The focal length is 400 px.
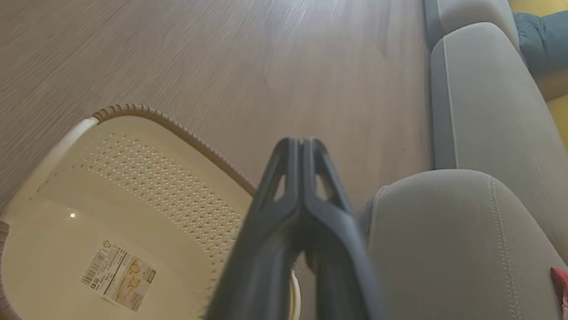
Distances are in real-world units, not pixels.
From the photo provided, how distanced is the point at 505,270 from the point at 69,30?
70.1 cm

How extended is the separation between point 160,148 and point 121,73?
0.199 m

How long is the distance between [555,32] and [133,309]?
7.169ft

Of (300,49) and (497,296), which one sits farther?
(300,49)

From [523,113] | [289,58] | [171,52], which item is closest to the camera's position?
[171,52]

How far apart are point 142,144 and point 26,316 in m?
0.199

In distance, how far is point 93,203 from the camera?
1.646 feet

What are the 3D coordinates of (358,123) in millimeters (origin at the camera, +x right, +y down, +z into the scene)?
(202, -100, 1085)

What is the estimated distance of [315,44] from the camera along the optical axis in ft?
3.430

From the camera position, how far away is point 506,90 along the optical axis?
1289 mm

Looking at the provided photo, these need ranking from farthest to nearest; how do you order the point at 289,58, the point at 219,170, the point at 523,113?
1. the point at 523,113
2. the point at 289,58
3. the point at 219,170

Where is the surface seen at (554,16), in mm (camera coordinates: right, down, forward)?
(1432, -748, 1916)

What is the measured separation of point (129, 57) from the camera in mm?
613

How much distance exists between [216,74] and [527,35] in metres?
1.799

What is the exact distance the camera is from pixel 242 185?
1.611 ft

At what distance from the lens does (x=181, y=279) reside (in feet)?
1.842

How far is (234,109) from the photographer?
0.742m

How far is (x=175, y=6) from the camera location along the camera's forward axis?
71.3 centimetres

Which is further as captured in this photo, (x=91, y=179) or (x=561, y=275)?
(x=561, y=275)

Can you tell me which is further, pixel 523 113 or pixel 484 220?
pixel 523 113

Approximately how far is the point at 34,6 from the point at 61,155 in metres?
0.313

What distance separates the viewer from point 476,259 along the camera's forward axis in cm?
58.8

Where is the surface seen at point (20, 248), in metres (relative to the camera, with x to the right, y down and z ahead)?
(-0.271, 0.090, 0.439)
